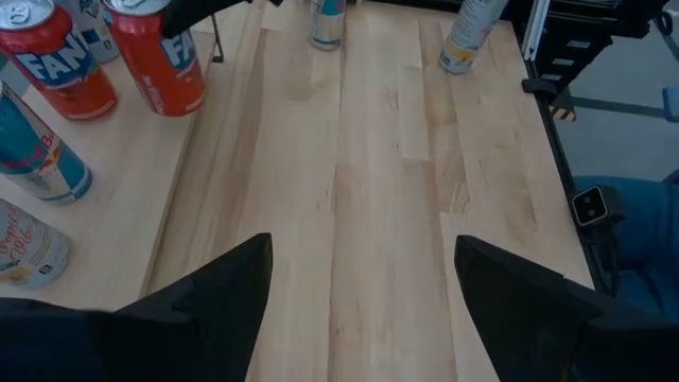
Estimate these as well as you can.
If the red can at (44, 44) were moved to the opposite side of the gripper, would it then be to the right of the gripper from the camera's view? yes
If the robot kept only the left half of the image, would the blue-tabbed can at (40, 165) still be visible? yes
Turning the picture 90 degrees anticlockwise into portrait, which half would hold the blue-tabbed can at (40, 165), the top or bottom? bottom
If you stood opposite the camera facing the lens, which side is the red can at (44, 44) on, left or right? right
